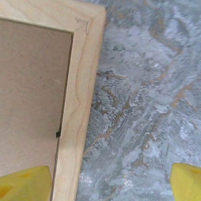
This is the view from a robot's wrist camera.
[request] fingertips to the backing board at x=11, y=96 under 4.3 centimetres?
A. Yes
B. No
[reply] B
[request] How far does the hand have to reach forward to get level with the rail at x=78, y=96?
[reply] 25 millimetres.
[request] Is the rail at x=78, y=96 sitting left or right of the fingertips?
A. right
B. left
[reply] B
